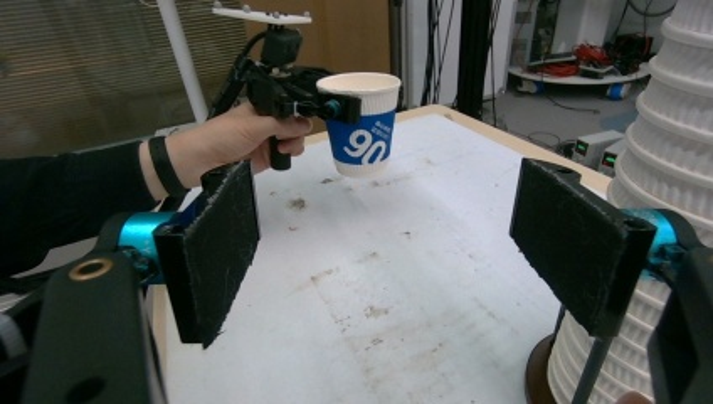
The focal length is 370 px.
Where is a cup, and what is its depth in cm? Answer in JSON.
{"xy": [360, 140], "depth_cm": 35.1}
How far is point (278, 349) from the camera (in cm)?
30.2
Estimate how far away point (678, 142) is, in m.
0.134
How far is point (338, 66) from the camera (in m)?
1.931
